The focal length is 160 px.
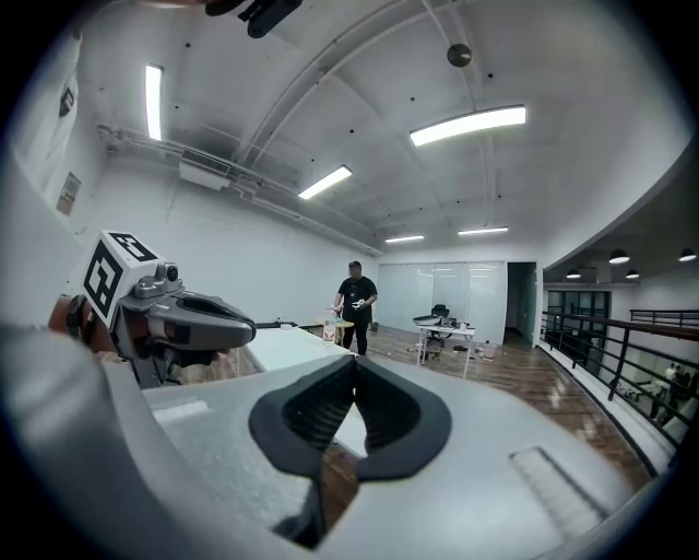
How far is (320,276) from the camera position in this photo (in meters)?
4.65

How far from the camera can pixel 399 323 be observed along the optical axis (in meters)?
5.49

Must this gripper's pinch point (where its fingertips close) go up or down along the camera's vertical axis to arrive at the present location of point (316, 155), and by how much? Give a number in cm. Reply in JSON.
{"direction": "up", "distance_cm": 238.1}

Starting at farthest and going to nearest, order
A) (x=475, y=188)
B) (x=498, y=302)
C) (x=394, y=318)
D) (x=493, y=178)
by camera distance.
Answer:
(x=394, y=318), (x=498, y=302), (x=475, y=188), (x=493, y=178)

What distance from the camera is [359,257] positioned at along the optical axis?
5.89m

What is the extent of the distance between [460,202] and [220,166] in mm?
5423

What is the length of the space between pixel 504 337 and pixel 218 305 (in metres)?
5.88

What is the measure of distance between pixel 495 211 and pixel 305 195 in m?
4.82

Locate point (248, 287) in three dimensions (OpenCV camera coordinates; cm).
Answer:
(-232.7, 18.5, 323.9)

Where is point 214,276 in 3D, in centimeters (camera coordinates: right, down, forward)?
(-281.2, -5.0, 272.5)

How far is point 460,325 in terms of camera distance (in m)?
2.15

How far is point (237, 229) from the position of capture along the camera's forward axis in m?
3.03

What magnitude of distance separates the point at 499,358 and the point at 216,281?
19.658 feet

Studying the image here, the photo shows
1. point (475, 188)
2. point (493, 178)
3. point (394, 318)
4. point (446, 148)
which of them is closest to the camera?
point (446, 148)

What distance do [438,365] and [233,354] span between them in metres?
3.36

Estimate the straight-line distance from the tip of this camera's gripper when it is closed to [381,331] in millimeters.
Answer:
5050

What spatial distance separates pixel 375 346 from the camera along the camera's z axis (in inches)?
136.97

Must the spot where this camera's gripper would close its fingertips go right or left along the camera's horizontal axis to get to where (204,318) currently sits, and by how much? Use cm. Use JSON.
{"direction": "left", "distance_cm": 12.7}

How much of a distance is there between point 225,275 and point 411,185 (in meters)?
4.48

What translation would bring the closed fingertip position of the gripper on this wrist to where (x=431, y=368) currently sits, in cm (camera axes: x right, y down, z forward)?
(128.7, 143.5, 230.3)

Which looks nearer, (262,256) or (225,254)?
(225,254)

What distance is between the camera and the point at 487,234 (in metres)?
4.01

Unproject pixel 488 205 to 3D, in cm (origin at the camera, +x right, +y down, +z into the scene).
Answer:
(351.0, -193.3, 342.7)

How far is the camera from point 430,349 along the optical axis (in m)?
3.27

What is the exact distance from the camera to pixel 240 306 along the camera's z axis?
3.10 metres

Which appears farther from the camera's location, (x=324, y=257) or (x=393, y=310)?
(x=393, y=310)

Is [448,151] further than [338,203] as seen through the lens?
No
